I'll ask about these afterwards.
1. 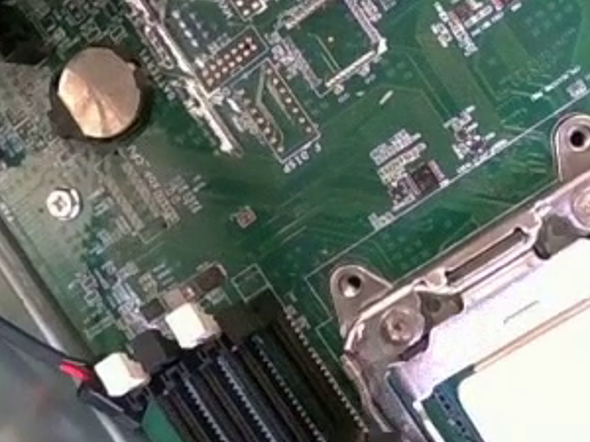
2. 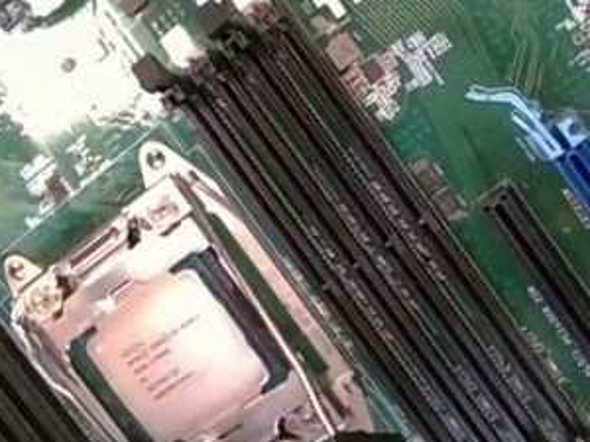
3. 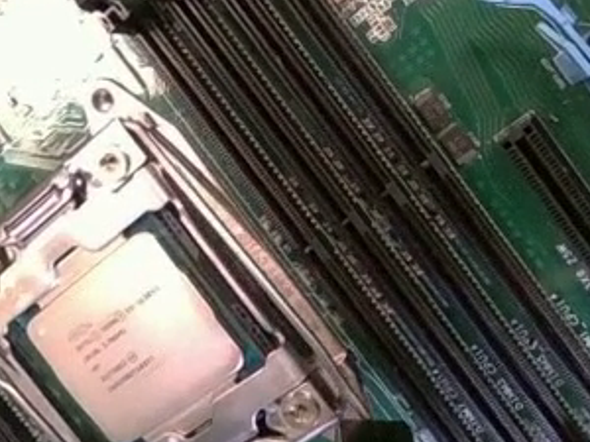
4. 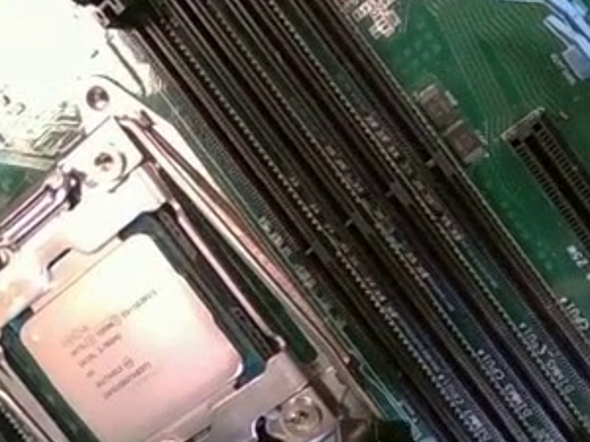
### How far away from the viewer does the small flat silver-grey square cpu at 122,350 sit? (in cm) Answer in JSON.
{"value_cm": 17.1}

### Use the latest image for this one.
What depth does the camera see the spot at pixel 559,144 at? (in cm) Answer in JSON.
{"value_cm": 14.0}

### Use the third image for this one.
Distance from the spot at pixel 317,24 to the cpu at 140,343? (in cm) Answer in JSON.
{"value_cm": 8.0}

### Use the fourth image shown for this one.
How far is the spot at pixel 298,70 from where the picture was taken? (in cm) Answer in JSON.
{"value_cm": 15.4}

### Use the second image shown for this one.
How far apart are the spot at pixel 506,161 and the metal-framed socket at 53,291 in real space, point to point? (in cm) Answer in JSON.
{"value_cm": 12.9}

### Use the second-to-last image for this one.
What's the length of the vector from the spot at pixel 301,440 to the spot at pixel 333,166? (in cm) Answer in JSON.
{"value_cm": 6.3}

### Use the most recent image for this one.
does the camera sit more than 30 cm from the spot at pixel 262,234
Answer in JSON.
{"value": false}

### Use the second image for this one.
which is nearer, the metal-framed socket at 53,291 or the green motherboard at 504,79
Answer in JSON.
{"value": "green motherboard"}

